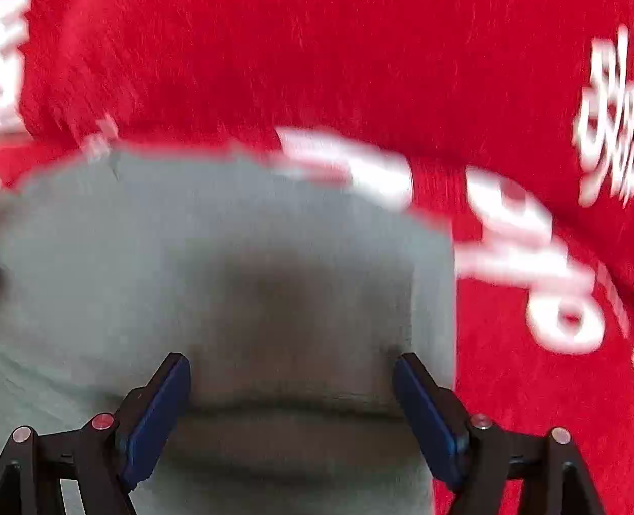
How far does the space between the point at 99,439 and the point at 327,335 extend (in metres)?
0.103

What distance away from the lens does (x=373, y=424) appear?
114 mm

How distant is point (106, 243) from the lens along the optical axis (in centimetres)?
16.5

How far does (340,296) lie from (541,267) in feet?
0.676

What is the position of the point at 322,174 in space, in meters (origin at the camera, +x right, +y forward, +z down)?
(0.005, 0.255, -0.069)

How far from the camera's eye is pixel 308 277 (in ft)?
0.530

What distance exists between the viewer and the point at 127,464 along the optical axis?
0.178 ft

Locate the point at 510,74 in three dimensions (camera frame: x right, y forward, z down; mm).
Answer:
(166, 193, -156)

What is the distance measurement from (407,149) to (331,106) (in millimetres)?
78

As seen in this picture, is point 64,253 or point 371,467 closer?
point 371,467

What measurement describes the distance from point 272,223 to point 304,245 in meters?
0.027

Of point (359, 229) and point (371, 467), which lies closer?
point (371, 467)

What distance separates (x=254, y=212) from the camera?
0.641 feet

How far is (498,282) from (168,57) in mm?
326

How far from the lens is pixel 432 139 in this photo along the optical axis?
25.4 centimetres

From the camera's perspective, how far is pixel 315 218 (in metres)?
0.195

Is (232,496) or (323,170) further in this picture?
(323,170)

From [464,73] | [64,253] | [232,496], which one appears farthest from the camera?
[464,73]

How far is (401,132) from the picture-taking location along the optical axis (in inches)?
10.01

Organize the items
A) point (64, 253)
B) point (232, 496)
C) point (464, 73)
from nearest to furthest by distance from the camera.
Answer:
point (232, 496), point (64, 253), point (464, 73)

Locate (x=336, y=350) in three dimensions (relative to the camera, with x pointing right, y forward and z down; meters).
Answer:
(0.009, 0.134, 0.041)

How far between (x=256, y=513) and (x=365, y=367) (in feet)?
0.254

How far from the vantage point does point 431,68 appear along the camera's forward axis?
205 millimetres
